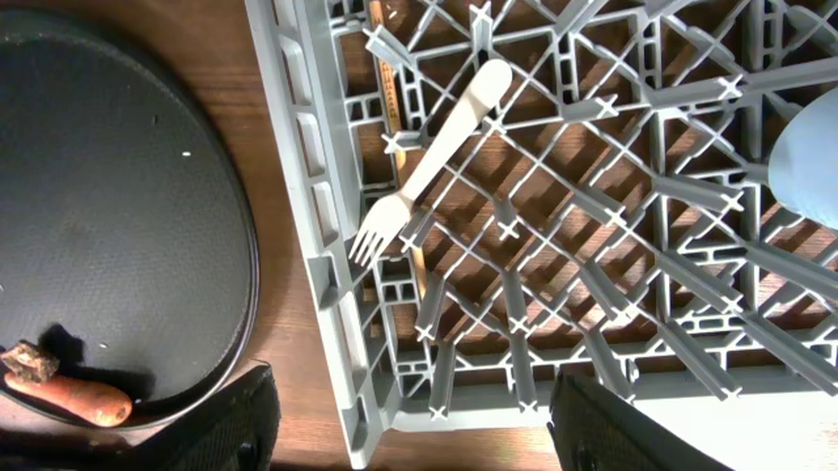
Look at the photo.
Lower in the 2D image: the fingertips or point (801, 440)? Point (801, 440).
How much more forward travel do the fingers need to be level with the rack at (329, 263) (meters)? About 0.148 metres.
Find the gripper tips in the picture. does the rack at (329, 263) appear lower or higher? Higher.
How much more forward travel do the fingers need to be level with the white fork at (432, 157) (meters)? About 0.199 metres.
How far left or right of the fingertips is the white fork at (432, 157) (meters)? 0.010 metres to the right.
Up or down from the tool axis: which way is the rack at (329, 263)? Down.
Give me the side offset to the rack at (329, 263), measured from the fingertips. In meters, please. 0.052 metres to the left.
